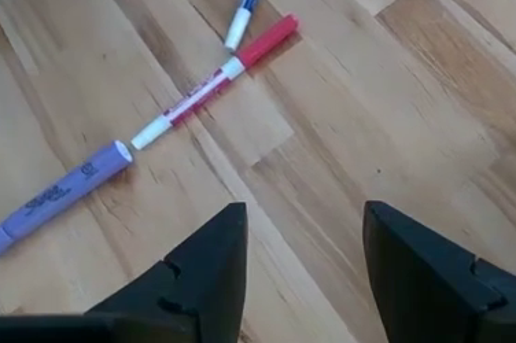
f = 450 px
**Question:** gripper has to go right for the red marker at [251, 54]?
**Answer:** No

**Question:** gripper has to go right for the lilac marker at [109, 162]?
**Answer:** No

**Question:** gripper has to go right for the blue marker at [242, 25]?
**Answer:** No

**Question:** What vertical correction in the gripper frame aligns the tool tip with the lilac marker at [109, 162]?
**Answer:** Down 5.7 centimetres

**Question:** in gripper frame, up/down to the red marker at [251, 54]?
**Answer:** Up 0.7 centimetres

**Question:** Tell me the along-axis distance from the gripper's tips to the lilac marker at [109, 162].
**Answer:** 16.8 centimetres

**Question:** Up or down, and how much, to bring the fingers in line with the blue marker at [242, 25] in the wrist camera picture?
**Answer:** Up 2.4 centimetres

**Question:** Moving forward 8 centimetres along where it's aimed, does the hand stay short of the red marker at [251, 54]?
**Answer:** Yes

